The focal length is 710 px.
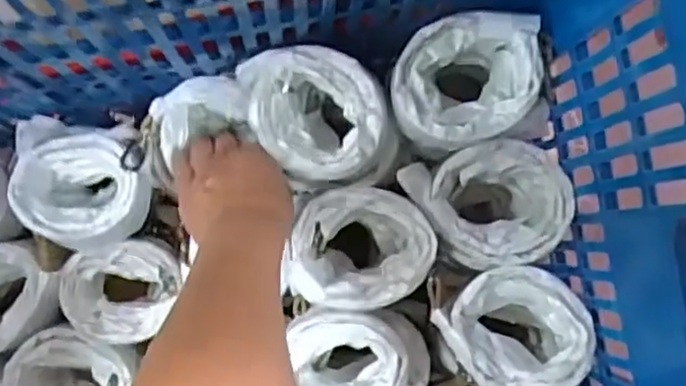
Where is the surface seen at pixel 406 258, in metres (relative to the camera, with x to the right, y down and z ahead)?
(0.045, 0.047, 0.505)

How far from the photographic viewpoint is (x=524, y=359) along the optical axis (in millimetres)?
506

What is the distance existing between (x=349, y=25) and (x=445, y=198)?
274mm

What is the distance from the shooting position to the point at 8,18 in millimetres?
564

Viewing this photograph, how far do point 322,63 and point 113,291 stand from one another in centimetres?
31.6

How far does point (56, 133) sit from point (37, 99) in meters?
0.035

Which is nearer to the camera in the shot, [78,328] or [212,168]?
[212,168]

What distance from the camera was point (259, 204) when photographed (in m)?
0.458

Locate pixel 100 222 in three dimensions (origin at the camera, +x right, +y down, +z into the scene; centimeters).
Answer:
(-18.7, 2.2, 54.7)

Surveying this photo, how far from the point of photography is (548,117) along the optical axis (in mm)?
531

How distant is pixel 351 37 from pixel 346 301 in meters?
0.330

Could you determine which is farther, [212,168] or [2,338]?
[2,338]

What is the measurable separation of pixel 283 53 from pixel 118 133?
0.180 metres

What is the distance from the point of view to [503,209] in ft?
2.001

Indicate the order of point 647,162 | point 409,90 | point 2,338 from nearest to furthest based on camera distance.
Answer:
point 647,162, point 409,90, point 2,338

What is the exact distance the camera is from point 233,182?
1.588ft

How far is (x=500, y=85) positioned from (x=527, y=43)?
0.034 m

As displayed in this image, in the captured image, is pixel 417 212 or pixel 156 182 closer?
pixel 417 212

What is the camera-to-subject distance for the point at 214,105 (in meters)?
0.559

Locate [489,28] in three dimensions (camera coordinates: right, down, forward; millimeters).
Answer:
(99, -112, 480)

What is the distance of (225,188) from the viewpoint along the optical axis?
47.8cm

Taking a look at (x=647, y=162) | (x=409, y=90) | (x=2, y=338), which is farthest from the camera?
(x=2, y=338)

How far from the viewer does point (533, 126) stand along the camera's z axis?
535 millimetres
